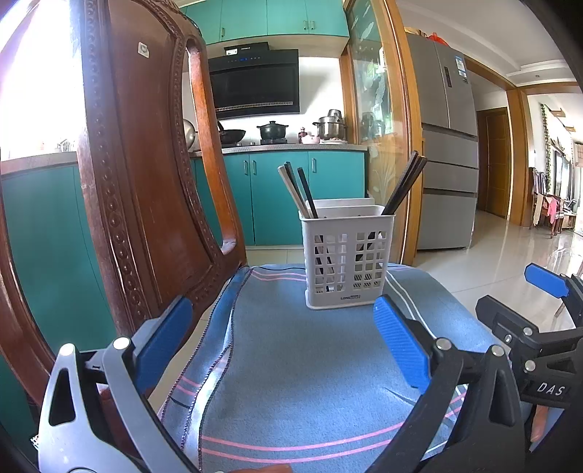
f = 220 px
depth from camera for point (345, 107)
Say it as you would aloud. -> one hundred eighty centimetres
What's the camera depth reading for point (466, 241)? Say it as you would aloud. -> one hundred forty-five centimetres
Estimate the camera's range to point (315, 111). Say it as you would aloud. -> one hundred eighty-seven centimetres
What distance separates point (292, 418) from the camera? Say it as you would aloud. -> seventeen centimetres
Let me know whether point (376, 348) is farther from the camera than 19 centimetres. -> yes
Give the depth of point (126, 266) relative to the camera. Say it as you would aloud. -> sixteen centimetres
